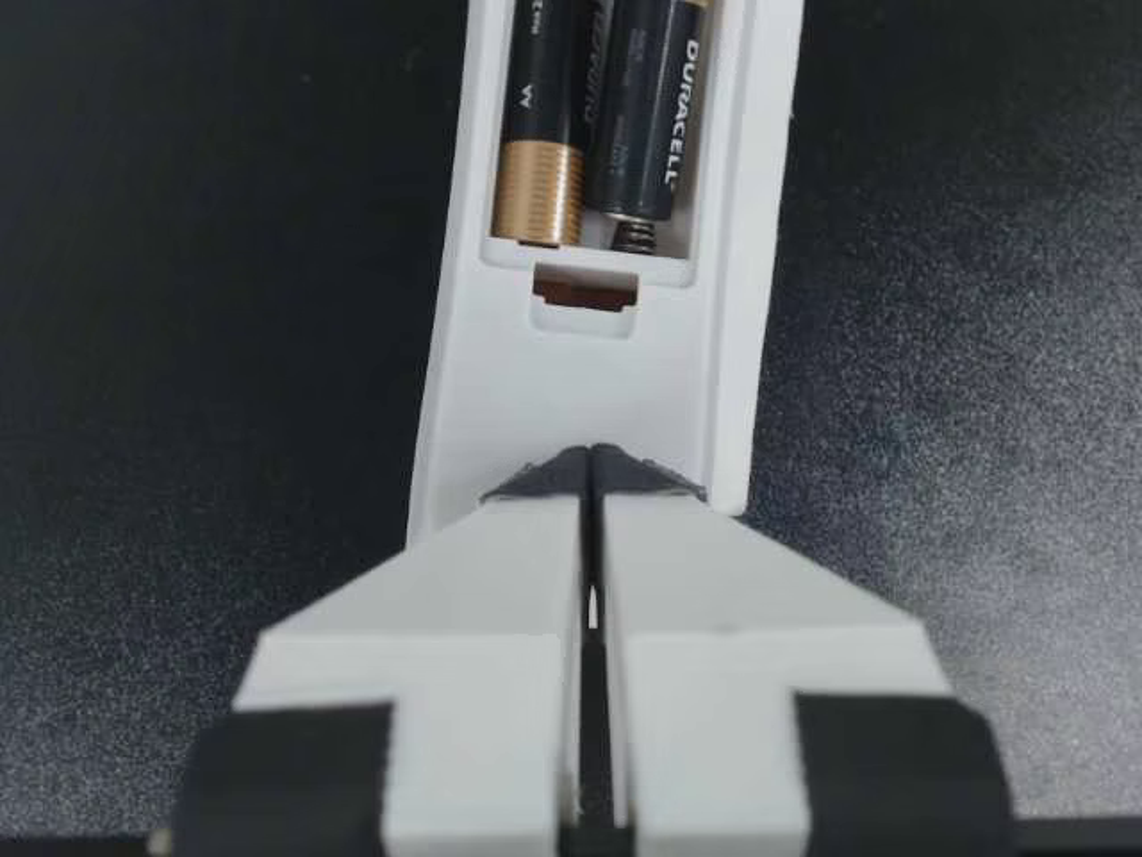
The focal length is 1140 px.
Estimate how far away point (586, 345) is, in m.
0.17
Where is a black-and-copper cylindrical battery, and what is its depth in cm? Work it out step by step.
Location: (545, 106)
Edge pixels: (503, 117), (585, 124)
Size in pixels = √((585 − 503)² + (124 − 117)²) = 82 px
True size ≈ 1.3 cm
Distance = focal length × true size ÷ size in pixels = 1140 × 1.3 ÷ 82 = 18.1 cm
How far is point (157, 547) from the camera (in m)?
0.19
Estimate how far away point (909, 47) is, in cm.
19.6
